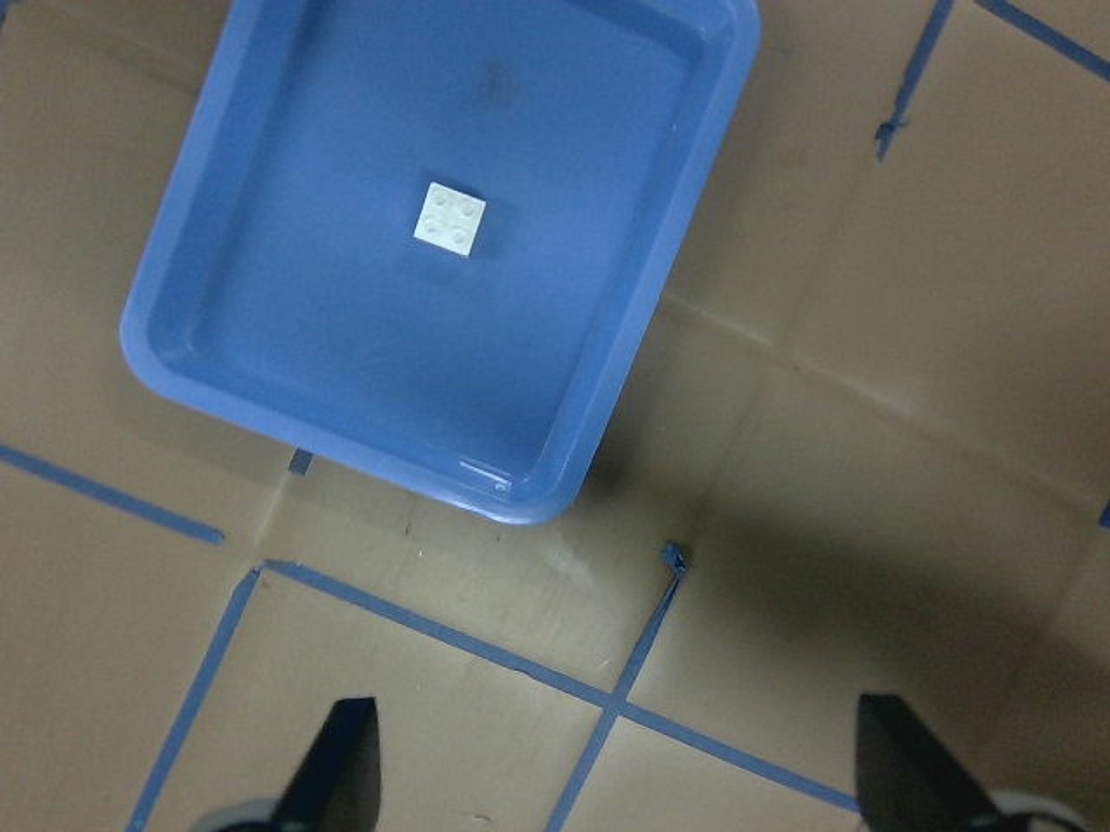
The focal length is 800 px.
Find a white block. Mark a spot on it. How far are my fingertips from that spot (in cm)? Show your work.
Where the fingertips would meet: at (621, 706), depth ≈ 16.0 cm
White block: at (448, 221), depth ≈ 46.6 cm
Ahead = object depth - fingertip depth = 46.6 - 16.0 = 30.6 cm
Right of the fingertips ≈ -7.8 cm
Down from the fingertips ≈ -17.1 cm
Straight-line distance = √(ahead² + right² + down²) = √(30.6² + (-7.8)² + (-17.1)²) = 35.9 cm
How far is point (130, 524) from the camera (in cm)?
48.0
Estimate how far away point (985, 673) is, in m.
0.54
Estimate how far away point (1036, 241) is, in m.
0.50
